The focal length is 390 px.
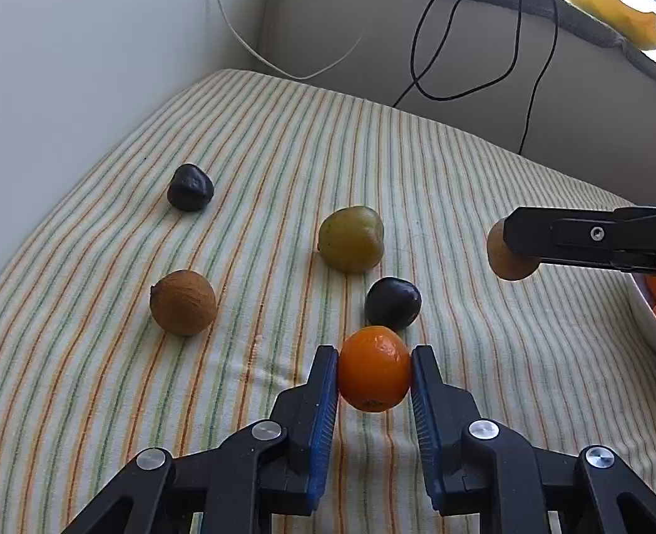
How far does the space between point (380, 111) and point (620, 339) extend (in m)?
0.281

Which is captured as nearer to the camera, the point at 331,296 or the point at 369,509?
the point at 369,509

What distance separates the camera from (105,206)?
0.615 ft

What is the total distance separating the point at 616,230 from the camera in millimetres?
92

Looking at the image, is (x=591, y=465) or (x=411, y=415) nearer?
(x=591, y=465)

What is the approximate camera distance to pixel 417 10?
0.386 metres

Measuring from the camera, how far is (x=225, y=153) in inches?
9.39

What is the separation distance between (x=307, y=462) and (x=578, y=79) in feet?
1.846

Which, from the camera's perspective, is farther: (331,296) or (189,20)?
(189,20)

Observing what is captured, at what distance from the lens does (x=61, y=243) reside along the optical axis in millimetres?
159

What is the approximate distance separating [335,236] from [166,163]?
12.3 cm

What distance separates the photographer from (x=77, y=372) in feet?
0.395

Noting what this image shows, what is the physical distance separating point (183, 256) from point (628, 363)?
10.28 inches

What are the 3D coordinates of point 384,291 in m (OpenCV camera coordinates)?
(0.024, 0.010, 0.163)

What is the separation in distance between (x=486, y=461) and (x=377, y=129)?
11.37 inches

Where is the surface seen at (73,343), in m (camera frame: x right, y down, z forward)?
(-0.104, 0.031, 0.128)

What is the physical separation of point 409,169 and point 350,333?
0.159 metres

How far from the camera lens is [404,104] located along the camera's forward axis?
46.0 centimetres

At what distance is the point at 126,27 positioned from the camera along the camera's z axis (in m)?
0.180

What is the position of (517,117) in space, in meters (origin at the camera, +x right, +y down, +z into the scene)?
(0.260, -0.209, 0.459)

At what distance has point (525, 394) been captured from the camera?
155 mm

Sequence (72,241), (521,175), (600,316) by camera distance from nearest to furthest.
(72,241)
(600,316)
(521,175)

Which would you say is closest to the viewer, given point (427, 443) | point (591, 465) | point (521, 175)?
point (591, 465)
